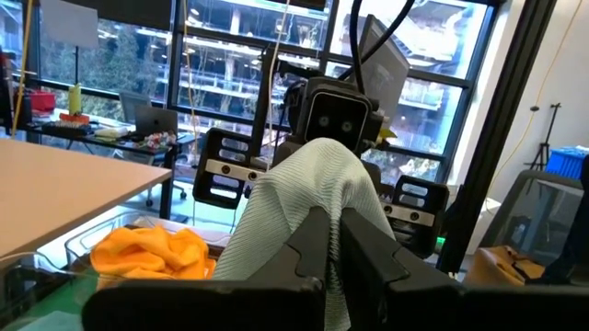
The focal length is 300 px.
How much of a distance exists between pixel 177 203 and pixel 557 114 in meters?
3.394

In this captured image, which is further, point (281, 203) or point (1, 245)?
point (1, 245)

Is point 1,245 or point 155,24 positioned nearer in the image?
point 1,245

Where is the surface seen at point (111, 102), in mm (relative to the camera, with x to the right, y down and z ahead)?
(-1973, -704, 3143)

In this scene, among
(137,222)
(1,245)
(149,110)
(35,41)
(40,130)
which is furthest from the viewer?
(35,41)

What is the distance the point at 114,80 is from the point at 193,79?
0.827m

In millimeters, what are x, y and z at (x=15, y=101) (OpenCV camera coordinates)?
(-1717, -409, 1796)

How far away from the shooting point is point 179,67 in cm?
313.7

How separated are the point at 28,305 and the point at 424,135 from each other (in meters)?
3.467

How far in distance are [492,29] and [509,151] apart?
1.297m

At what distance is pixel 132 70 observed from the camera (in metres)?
3.122

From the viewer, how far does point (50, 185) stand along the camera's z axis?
0.848 m

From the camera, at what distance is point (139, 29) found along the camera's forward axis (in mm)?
3029

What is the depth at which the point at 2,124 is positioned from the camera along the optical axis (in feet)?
5.835

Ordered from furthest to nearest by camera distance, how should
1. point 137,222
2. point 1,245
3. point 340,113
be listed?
point 137,222 → point 1,245 → point 340,113

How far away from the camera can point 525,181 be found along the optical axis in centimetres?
122.4

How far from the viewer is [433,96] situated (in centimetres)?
322.6

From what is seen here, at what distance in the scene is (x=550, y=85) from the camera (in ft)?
8.198

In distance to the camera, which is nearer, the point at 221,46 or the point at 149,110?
the point at 149,110

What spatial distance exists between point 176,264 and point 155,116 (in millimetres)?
1952

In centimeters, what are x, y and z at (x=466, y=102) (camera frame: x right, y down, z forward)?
(181.5, -71.1, 317.7)

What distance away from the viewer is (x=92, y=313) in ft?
0.119

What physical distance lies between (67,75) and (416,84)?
369.9 centimetres
